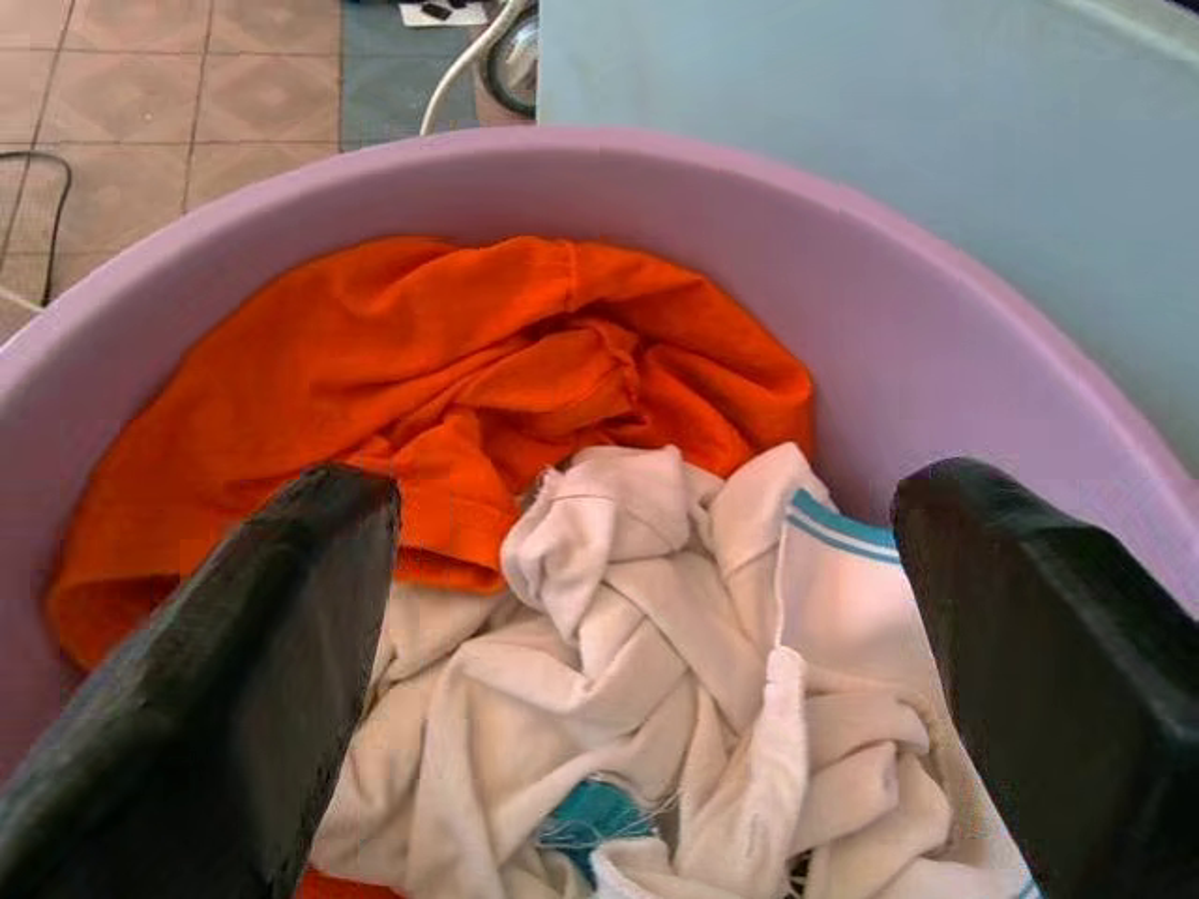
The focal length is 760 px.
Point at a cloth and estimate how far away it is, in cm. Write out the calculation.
Location: (443, 366)
Edge pixels: (91, 480), (785, 350)
Size in the image = sqrt((785 - 91)^2 + (480 - 350)^2) = 706 px
Actual size: about 21.4 cm
Depth = focal length * actual size / size in the image = 760 * 21.4 / 706 = 23.0 cm
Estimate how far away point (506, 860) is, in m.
0.179
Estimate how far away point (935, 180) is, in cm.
24.9
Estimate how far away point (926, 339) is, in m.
0.241
